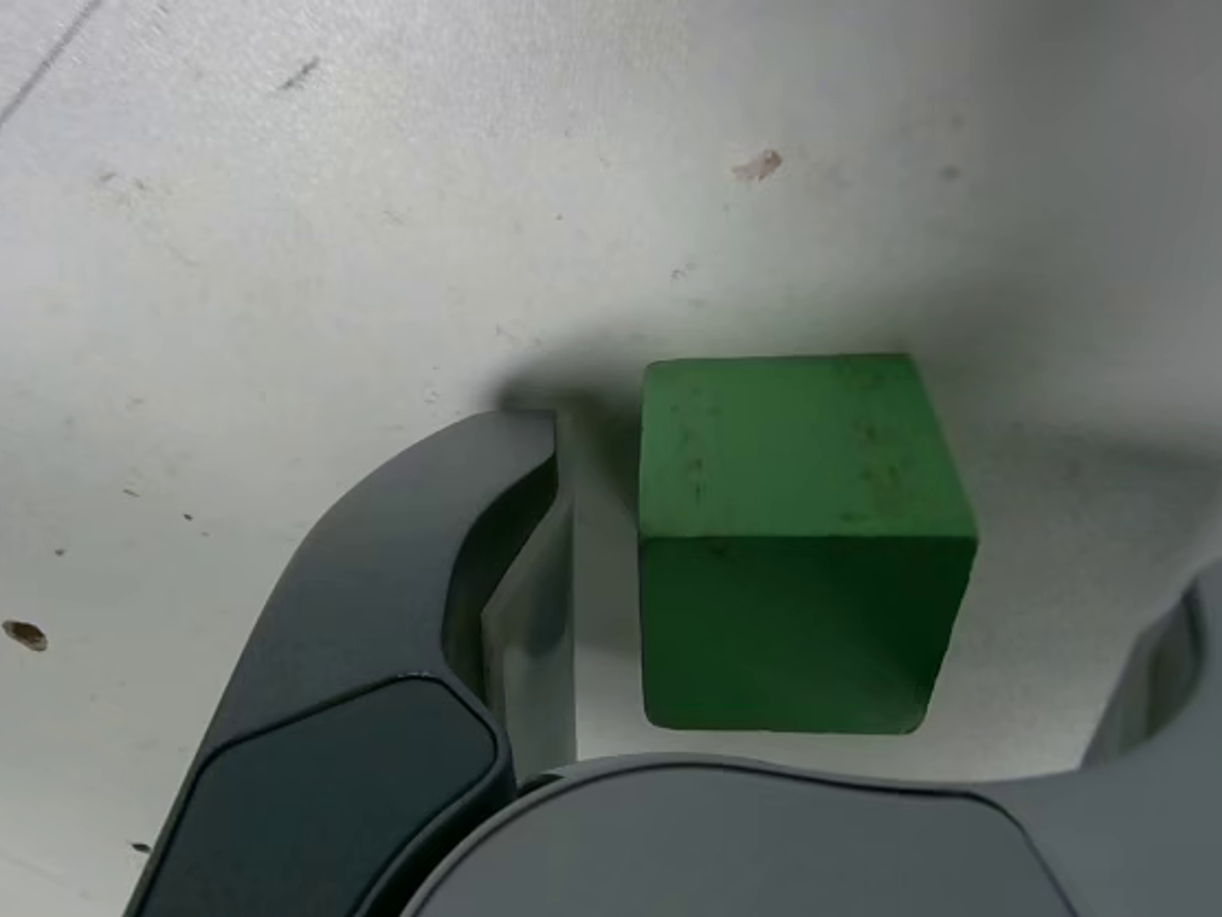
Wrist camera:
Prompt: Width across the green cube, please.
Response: about 3.7 cm

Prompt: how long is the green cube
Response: about 5.3 cm

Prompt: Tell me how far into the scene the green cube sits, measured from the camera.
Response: about 9.7 cm

